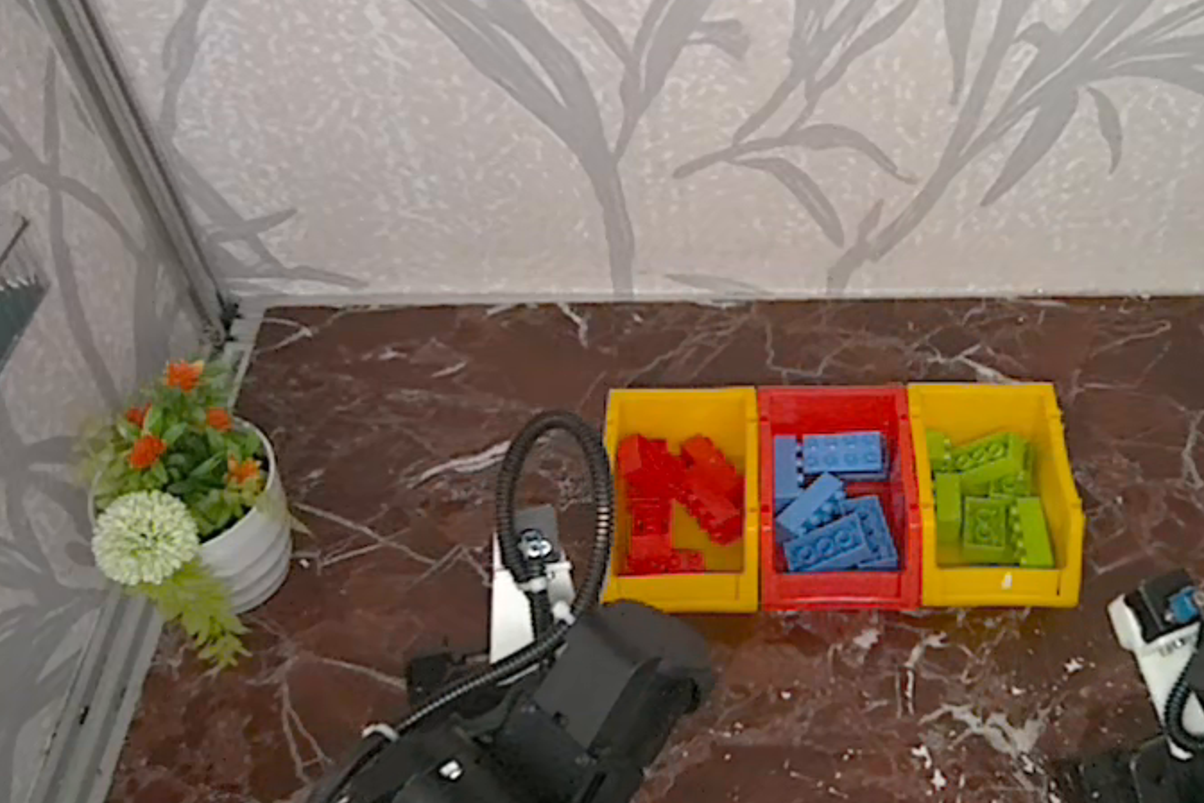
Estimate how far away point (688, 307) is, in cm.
124.6
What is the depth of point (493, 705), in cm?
61.9
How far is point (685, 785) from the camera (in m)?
0.93
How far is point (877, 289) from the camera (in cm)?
126.4
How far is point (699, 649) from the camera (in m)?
0.63
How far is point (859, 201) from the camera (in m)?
1.19
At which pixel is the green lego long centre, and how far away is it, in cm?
(973, 524), 104.4 cm
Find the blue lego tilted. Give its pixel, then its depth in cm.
(828, 527), 103.6 cm
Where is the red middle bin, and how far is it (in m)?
(791, 413), 1.112 m
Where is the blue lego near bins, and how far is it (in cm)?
(821, 452), 107.8 cm
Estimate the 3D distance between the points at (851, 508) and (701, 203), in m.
0.33
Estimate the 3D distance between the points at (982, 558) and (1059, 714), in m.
0.14
